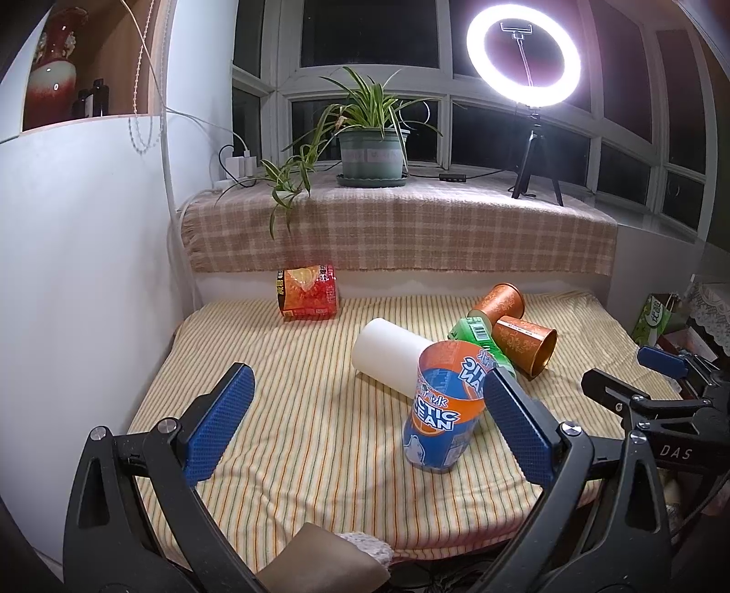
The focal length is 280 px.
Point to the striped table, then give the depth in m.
(x=297, y=429), 0.276 m
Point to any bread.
I'd need a view that shows the bread, and this one doesn't.
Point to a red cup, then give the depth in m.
(x=499, y=303), 0.398 m
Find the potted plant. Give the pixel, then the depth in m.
(x=372, y=151), 0.482 m
